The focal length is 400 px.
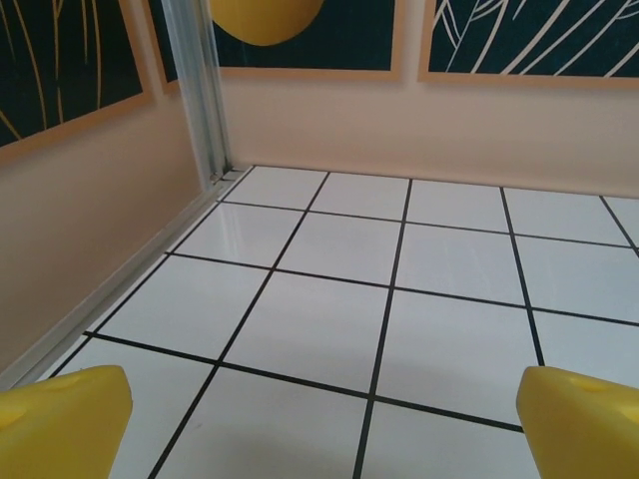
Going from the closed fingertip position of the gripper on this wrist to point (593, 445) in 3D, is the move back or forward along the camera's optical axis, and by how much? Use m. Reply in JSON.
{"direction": "back", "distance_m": 0.023}

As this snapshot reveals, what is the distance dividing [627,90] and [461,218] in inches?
8.43

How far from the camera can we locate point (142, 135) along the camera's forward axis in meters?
0.424

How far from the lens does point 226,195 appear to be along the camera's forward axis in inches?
17.75

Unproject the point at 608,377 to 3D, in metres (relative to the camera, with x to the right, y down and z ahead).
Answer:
(0.176, 0.082, 0.236)

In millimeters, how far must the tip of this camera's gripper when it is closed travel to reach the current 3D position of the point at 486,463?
154

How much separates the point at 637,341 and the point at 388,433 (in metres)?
0.182

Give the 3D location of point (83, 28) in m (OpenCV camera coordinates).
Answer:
(-0.206, -0.188, 0.344)

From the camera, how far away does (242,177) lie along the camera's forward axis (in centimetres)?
48.9

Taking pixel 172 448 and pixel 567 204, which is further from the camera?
pixel 567 204

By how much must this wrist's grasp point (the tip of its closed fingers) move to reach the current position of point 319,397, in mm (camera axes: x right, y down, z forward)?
(-1, 57, 138)

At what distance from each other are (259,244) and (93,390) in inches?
11.27

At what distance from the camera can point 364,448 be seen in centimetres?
20.6

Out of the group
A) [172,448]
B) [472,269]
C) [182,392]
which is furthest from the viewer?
[472,269]

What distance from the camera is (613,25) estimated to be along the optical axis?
37.3 centimetres

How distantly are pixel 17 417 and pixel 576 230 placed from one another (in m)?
0.424

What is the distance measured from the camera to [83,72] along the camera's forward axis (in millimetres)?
349

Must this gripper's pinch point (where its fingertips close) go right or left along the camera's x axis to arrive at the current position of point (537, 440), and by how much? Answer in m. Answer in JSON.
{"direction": "right", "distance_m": 0.048}

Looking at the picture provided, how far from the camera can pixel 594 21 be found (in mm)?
375

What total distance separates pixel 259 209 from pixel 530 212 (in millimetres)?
279

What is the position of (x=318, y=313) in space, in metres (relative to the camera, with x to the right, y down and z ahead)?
(0.000, 0.053, 0.289)

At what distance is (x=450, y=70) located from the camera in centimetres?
43.1

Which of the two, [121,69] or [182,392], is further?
[121,69]

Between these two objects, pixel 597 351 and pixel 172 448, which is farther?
pixel 597 351

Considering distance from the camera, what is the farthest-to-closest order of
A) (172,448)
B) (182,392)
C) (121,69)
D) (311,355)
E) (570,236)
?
1. (121,69)
2. (570,236)
3. (311,355)
4. (182,392)
5. (172,448)

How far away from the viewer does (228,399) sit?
0.232m

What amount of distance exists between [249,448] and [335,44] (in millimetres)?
417
